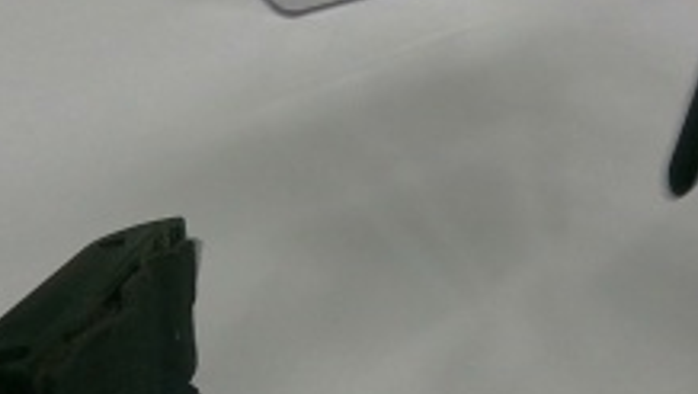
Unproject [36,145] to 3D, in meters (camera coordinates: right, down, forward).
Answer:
(-0.099, -0.016, 0.232)

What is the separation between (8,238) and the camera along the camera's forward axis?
206mm

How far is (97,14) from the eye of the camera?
0.929 ft

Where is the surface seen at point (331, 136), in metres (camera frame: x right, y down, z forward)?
(-0.006, -0.023, 0.266)

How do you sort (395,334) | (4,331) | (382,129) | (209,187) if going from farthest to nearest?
(382,129), (209,187), (395,334), (4,331)

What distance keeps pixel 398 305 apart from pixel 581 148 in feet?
0.417

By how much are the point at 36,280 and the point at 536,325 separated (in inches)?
6.02

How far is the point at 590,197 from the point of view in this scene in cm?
27.6

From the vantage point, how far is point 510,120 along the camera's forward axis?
0.980 feet

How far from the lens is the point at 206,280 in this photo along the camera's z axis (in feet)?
0.692

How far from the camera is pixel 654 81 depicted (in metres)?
0.348

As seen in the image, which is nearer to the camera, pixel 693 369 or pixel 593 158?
pixel 693 369

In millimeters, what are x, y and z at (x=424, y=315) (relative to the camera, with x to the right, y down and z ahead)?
(24, 38, 220)

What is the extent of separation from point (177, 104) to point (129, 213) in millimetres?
54

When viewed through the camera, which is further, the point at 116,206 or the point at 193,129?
the point at 193,129

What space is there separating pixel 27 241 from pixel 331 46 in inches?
5.91

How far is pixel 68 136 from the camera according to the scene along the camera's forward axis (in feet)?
0.778

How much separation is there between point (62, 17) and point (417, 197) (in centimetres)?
15.1

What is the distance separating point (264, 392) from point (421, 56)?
179 mm

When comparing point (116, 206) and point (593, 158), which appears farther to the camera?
point (593, 158)

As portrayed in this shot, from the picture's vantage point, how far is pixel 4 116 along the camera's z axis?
0.777 ft

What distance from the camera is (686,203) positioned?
289 mm

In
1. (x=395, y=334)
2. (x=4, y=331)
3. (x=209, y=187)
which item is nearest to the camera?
(x=4, y=331)
